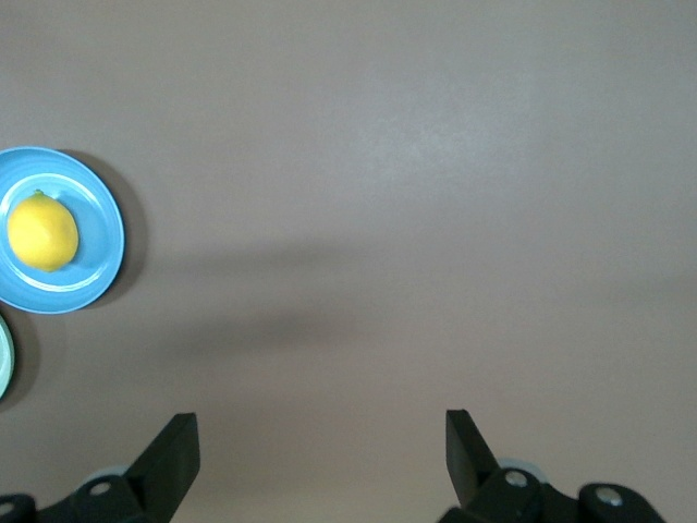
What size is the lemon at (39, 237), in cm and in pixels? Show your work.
Real size: about 7.3 cm
Edge pixels: (19, 258), (68, 209)
Size in the image = sqrt((68 - 19)^2 + (258 - 209)^2) = 69 px
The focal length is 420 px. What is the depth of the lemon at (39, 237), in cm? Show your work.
Depth = focal length * real size / size in the image = 420 * 7.3 / 69 = 44.4 cm
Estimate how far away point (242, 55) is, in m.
0.481
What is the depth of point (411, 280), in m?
0.524
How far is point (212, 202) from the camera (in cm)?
51.0
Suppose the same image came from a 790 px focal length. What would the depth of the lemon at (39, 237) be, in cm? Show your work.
Depth = focal length * real size / size in the image = 790 * 7.3 / 69 = 83.6 cm
